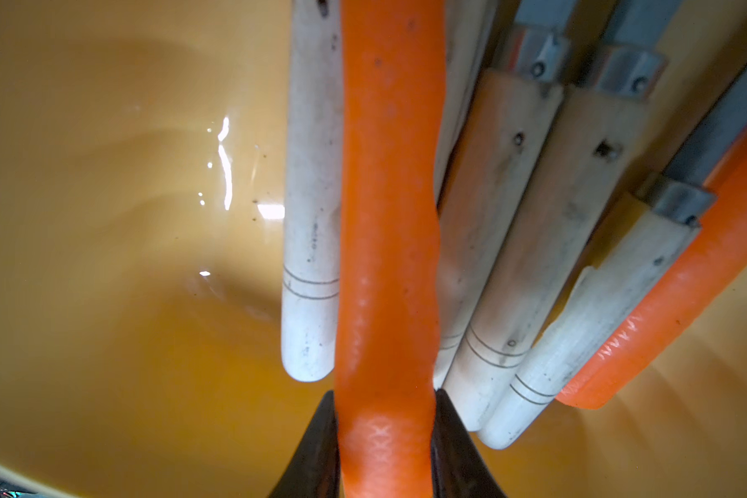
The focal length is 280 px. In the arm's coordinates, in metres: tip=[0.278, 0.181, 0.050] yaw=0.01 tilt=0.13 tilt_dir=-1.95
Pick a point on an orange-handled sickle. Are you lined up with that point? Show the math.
Orange-handled sickle: at (386, 215)
Going straight down, the gripper lands at: (383, 405)
Offset right in the picture ≈ 0.000 m
Offset up in the picture ≈ 0.067 m
Picture right, in the arm's axes = (cos(yaw), sin(yaw)) = (cos(0.01), sin(0.01)) = (1.000, 0.010)
Picture up, in the arm's axes = (-sin(yaw), cos(yaw)) = (-0.010, 1.000)
Move = offset right × picture right + offset up × picture up = 0.000 × (1.000, 0.010) + 0.067 × (-0.010, 1.000) = (-0.001, 0.067) m
Goal = tip + move = (0.278, 0.181) + (-0.001, 0.067) = (0.277, 0.248) m
Length of the move = √((-0.001)² + 0.067²) = 0.067 m
Lined up (within 0.02 m)? 0.067 ≥ 0.02, so no
